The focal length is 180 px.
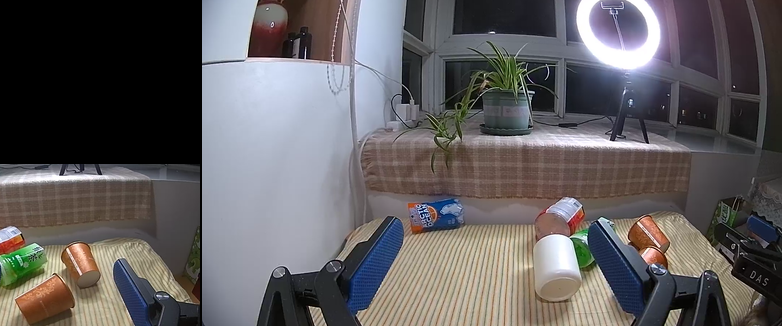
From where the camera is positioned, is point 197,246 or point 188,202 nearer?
point 188,202

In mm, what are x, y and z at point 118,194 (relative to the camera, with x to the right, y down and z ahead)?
(56, -145, 496)

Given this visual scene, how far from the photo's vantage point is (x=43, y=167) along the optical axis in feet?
2.119

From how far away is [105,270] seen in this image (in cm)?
41.3

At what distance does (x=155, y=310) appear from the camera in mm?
82

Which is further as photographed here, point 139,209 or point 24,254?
point 139,209

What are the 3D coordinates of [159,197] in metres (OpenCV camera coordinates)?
(0.206, -0.148, 0.553)

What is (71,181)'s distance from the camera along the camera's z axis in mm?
441

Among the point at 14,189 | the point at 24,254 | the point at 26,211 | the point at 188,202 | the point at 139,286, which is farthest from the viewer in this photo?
the point at 188,202

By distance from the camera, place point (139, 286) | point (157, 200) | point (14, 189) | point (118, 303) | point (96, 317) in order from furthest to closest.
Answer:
point (157, 200) → point (14, 189) → point (118, 303) → point (96, 317) → point (139, 286)

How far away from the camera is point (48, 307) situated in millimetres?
257

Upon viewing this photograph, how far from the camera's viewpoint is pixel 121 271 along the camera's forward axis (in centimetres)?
11.4

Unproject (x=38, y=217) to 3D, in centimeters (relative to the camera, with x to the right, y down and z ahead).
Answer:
(-16.8, -7.4, 46.0)

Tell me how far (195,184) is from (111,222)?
0.370 metres

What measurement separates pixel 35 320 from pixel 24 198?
31.8 centimetres

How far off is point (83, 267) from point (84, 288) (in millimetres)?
52

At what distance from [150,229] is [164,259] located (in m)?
0.188

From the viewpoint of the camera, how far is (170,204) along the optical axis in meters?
0.582

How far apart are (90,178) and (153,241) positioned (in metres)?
0.347

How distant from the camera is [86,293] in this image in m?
0.349

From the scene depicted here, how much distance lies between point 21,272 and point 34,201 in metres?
0.202

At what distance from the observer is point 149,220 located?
0.592 m
